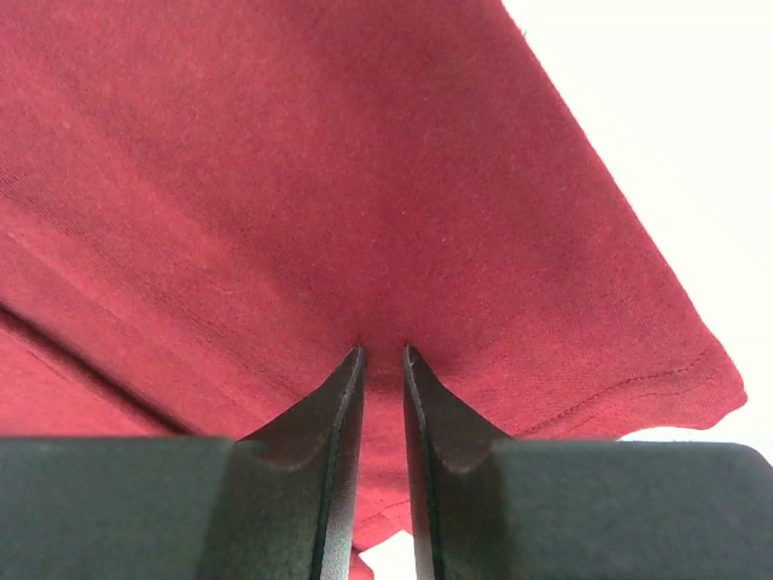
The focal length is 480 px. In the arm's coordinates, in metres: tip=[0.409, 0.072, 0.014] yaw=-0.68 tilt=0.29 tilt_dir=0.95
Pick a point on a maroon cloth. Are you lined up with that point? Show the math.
Maroon cloth: pixel (250, 187)
Spot straight below the gripper: (382, 356)
Error right in the picture ≈ -0.033 m
Error up in the picture ≈ 0.055 m
Picture right, in the arm's axes = (cos(yaw), sin(yaw)) = (cos(-0.68), sin(-0.68)) = (0.778, -0.629)
Picture up, in the arm's axes = (-sin(yaw), cos(yaw)) = (0.629, 0.778)
Move = error right * picture right + error up * picture up = -0.033 * (0.778, -0.629) + 0.055 * (0.629, 0.778) = (0.009, 0.064) m
Goal = tip + move = (0.409, 0.072) + (0.009, 0.064) = (0.418, 0.136) m
Distance to move = sqrt(0.009^2 + 0.064^2) = 0.065 m
Lined up (within 0.02 m)? 0.065 >= 0.02, so no
